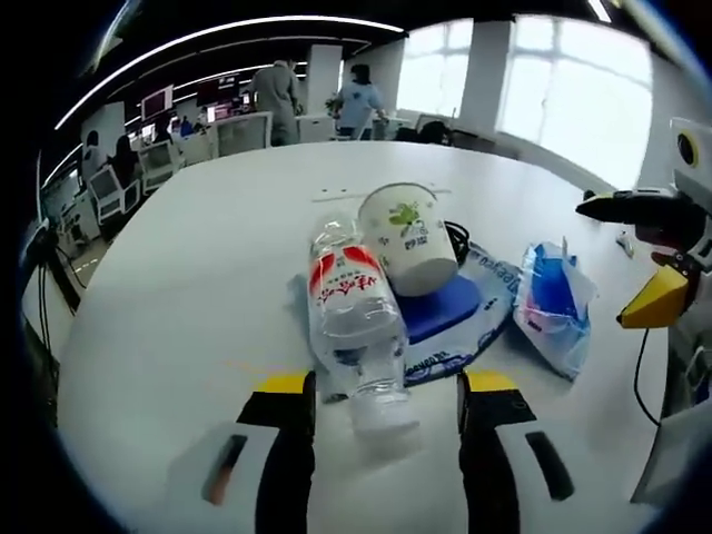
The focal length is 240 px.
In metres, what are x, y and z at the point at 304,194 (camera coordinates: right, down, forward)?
(-0.129, -0.140, 0.378)

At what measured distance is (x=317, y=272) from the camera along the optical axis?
0.492ft

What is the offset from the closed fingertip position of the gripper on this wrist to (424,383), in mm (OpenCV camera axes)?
(35, 26, 27)

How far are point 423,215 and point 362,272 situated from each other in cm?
7.3

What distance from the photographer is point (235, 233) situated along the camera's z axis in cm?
27.2

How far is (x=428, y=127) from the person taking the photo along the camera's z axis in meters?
2.211

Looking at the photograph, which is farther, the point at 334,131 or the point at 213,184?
the point at 334,131

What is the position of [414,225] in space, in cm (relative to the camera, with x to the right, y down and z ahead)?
(2.7, -3.7, 17.2)

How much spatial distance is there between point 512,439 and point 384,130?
328.6cm

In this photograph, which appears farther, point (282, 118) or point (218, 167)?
point (282, 118)

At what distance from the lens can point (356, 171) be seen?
0.501 metres

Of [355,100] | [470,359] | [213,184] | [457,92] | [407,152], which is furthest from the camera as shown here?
[457,92]

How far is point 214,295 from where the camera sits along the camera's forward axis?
189mm

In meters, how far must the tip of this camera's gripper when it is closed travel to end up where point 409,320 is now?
0.063

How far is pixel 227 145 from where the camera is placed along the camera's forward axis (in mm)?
1216

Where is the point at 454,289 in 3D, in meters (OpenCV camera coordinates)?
(0.070, 0.014, 0.212)

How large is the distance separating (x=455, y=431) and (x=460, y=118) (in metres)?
3.469

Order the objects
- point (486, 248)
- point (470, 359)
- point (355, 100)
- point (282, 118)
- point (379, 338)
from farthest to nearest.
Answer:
point (355, 100) → point (282, 118) → point (486, 248) → point (470, 359) → point (379, 338)

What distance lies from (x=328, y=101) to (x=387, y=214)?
3.701m

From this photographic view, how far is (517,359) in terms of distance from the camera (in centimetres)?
16.7

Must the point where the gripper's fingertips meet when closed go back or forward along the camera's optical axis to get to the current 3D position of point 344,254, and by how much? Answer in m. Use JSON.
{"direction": "forward", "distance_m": 0.026}

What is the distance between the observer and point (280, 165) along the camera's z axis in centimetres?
52.6

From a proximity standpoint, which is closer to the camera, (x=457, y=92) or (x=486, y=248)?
(x=486, y=248)

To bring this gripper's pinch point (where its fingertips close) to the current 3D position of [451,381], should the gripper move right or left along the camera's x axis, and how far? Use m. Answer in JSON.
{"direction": "right", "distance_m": 0.055}

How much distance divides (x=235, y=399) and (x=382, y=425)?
0.346 feet

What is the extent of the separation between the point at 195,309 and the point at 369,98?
117.03 inches

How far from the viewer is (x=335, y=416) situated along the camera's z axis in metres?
0.127
